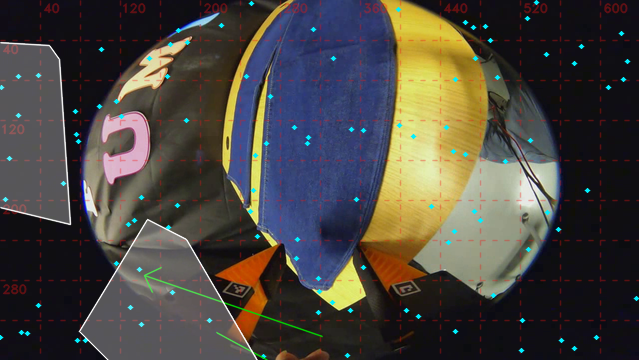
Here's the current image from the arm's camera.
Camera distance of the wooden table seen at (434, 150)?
3.1 inches
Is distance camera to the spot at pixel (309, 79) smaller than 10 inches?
Yep
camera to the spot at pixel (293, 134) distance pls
6.9 inches
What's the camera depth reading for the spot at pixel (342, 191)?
5.4 inches
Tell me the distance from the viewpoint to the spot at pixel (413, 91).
3.1 inches
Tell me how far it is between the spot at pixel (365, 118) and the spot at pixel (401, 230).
3.9 inches
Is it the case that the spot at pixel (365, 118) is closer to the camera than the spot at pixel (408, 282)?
Nope
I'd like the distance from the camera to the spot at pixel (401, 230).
4.1 inches
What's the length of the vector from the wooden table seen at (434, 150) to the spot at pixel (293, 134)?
5.7 inches
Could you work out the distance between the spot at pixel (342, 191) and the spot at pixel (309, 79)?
5.4 inches
